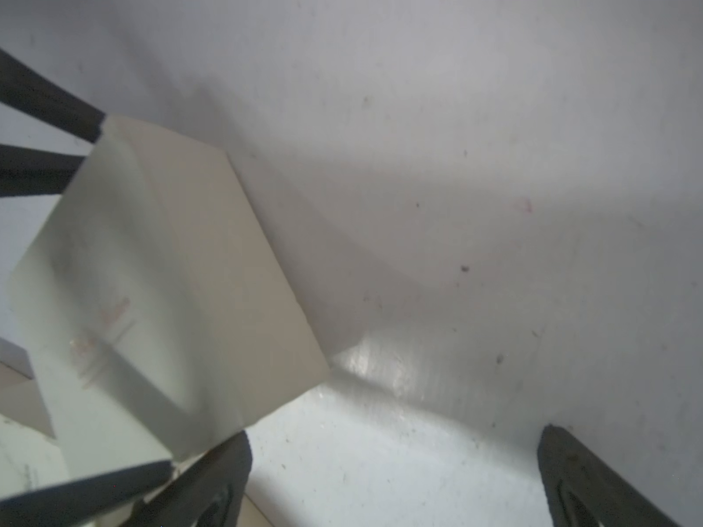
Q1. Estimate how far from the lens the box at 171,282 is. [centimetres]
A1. The camera is 8.6 centimetres from the box at 171,282.

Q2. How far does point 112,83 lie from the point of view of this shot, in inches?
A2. 5.0 inches.

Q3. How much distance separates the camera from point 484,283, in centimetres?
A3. Depth: 9.1 centimetres.

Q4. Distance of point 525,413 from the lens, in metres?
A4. It's roughly 0.091 metres from the lens.

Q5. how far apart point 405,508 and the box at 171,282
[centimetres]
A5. That's roughly 11.1 centimetres.

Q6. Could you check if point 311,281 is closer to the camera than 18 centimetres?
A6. yep

